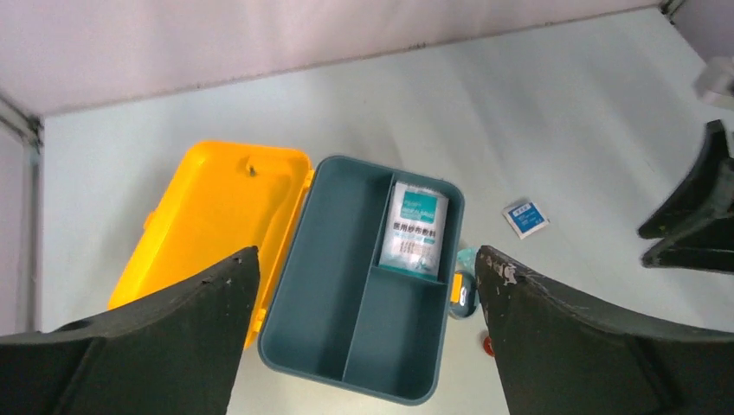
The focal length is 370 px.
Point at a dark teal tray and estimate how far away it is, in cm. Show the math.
Position in the image: (355, 324)
Edge pixels: (341, 386), (397, 170)
Size in pixels = √((397 - 341)² + (386 - 170)²) = 223 px
Actual size ≈ 21.5 cm
Depth = focal length × actual size / size in pixels = 370 × 21.5 / 223 = 35.7 cm
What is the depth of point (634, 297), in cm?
49.2
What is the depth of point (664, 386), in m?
0.055
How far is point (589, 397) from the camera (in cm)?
7.2
